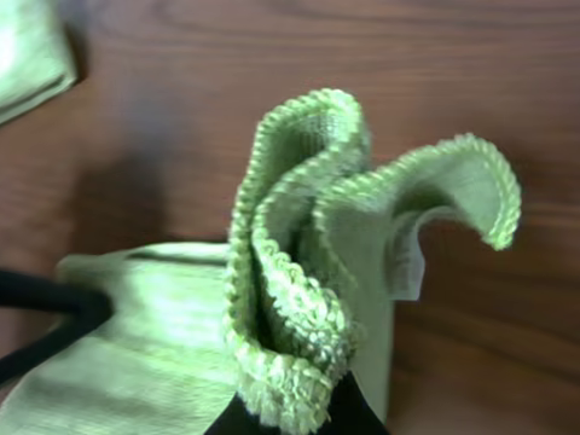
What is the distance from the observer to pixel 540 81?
0.644ft

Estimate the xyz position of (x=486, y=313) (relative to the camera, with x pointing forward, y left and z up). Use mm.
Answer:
(166, -84, -41)

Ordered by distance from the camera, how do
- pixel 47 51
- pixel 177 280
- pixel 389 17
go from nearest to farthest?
pixel 177 280 < pixel 389 17 < pixel 47 51

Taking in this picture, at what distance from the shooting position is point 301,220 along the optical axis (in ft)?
0.305

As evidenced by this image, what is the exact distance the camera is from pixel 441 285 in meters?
0.176

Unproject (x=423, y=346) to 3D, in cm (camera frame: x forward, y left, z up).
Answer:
(16.9, -5.8, -5.6)

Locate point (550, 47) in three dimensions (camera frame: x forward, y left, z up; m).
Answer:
(0.202, -0.137, 0.089)

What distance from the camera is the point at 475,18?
22.5 cm

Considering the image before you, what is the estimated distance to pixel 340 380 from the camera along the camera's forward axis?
0.067 m

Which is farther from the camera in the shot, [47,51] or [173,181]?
[47,51]

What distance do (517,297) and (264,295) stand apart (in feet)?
0.433

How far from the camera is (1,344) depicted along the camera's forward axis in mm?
249

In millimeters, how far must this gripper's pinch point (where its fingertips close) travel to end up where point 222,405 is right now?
110

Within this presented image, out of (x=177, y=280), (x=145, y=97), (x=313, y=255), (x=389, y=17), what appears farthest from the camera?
(x=145, y=97)

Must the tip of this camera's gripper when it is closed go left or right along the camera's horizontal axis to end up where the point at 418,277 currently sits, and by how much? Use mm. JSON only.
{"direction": "right", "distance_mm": 55}

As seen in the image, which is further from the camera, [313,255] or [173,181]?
[173,181]

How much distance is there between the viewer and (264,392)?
62 millimetres

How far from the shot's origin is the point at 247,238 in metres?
0.089

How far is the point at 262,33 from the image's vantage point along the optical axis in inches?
11.05

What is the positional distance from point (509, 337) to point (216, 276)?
138 mm

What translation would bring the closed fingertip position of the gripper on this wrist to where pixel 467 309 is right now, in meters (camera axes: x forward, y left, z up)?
(0.074, -0.076, -0.006)

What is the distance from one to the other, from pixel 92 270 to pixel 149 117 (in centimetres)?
11.8

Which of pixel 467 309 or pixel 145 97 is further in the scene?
pixel 145 97

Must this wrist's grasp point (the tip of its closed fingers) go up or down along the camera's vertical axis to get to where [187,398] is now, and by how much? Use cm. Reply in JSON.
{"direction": "down", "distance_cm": 5.4}

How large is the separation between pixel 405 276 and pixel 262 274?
3.83 inches

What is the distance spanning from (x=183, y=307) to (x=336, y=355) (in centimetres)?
14.9

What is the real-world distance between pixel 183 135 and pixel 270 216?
19.9 centimetres
